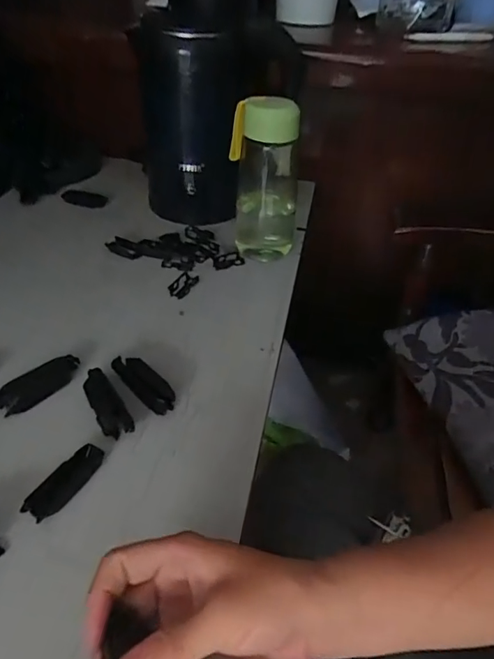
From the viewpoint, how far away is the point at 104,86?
72.1 cm

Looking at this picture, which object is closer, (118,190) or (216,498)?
(216,498)

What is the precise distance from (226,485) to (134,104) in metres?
0.577

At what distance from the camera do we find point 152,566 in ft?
0.871

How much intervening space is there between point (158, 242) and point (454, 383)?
465 mm

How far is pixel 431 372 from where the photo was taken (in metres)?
0.749

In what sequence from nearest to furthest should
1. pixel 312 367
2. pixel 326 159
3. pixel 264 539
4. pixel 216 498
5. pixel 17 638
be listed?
pixel 17 638
pixel 216 498
pixel 264 539
pixel 326 159
pixel 312 367

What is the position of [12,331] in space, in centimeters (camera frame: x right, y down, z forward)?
(-23.9, 0.2, 51.2)

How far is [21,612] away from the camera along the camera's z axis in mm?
330

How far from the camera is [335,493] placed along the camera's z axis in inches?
20.13

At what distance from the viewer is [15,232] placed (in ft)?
2.125

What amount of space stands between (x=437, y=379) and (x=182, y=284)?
1.363 feet

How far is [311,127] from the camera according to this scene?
2.794 feet

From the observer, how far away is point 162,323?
1.784 feet

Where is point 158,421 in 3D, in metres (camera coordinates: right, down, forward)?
(-0.077, 0.080, 0.437)

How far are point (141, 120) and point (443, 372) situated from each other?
0.595m

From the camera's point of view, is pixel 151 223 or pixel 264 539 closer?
pixel 264 539

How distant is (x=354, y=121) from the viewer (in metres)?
0.832

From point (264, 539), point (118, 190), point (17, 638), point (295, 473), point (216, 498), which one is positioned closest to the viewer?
point (17, 638)

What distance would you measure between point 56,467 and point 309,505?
243 millimetres

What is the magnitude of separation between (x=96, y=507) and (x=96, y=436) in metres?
0.062

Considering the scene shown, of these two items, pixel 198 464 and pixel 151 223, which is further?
pixel 151 223

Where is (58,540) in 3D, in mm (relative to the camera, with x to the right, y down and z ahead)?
(-134, 151, 363)
